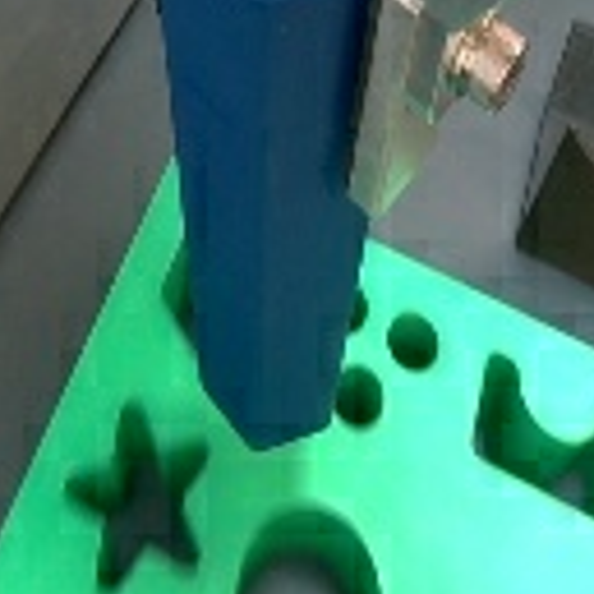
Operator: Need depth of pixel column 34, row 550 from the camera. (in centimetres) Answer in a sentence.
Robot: The range from the camera to pixel column 34, row 550 is 26.0 centimetres.
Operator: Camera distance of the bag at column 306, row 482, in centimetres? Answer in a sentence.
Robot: No bag in view, so I can't say.
